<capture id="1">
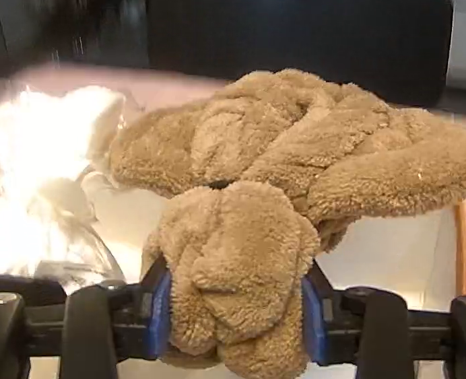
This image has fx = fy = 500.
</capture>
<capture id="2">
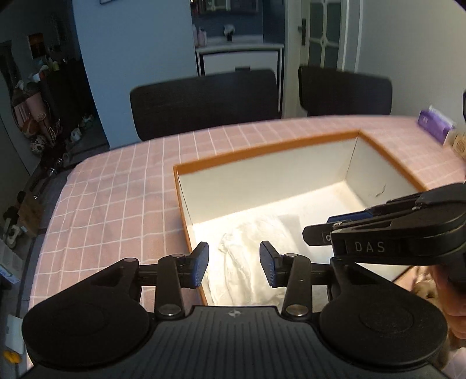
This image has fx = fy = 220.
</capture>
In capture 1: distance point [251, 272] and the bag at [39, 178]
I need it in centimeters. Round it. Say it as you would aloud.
Twelve centimetres.
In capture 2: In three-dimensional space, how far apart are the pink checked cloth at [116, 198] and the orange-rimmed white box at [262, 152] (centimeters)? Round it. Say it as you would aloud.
Twenty-eight centimetres.
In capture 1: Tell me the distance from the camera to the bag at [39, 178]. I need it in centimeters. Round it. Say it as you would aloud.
Nineteen centimetres.
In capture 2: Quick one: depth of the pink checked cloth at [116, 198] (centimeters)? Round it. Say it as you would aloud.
Thirty-six centimetres.
